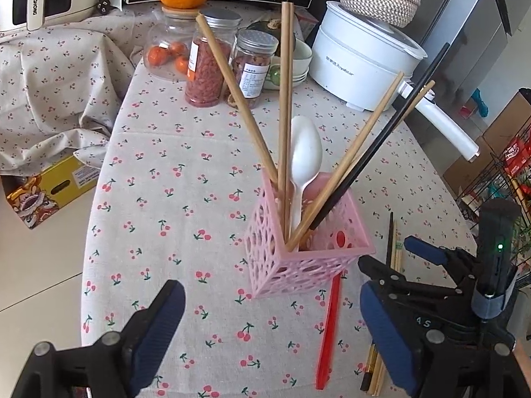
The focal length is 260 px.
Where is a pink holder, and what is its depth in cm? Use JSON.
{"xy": [341, 240], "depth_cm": 21.7}
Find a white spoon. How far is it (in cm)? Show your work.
Pixel: (305, 142)
Opposite edges: (289, 174), (317, 175)
Size in pixels = √((317 − 289)² + (175 − 174)²) = 28 px
True size ≈ 2.2 cm
Depth = focal length × true size / size in pixels = 260 × 2.2 / 28 = 20.4 cm
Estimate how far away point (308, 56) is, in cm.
42.5
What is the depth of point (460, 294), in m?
0.17
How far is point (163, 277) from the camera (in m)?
0.23
